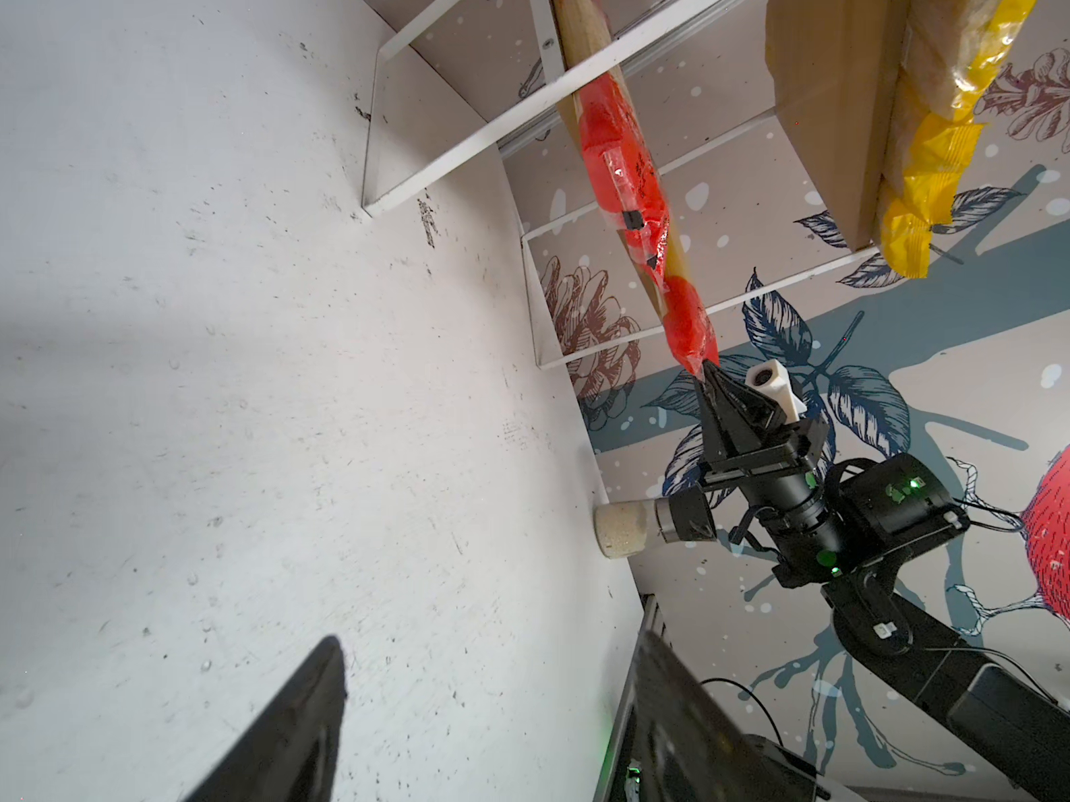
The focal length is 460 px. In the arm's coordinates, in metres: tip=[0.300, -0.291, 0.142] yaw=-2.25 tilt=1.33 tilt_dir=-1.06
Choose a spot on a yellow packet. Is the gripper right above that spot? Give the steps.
Yellow packet: pixel (901, 229)
Spot straight below the gripper: (150, 702)
Error right in the picture ≈ 0.257 m
Error up in the picture ≈ 0.288 m
Picture right, in the arm's axes = (cos(yaw), sin(yaw)) = (cos(-2.25), sin(-2.25)) = (-0.628, -0.778)
Picture up, in the arm's axes = (-sin(yaw), cos(yaw)) = (0.778, -0.628)
Move = error right × picture right + error up × picture up = 0.257 × (-0.628, -0.778) + 0.288 × (0.778, -0.628) = (0.063, -0.381) m
Target = tip + move = (0.300, -0.291) + (0.063, -0.381) = (0.363, -0.672) m
Distance to move = √(0.063² + (-0.381)²) = 0.386 m
Lined up (within 0.02 m)? 0.386 ≥ 0.02, so no
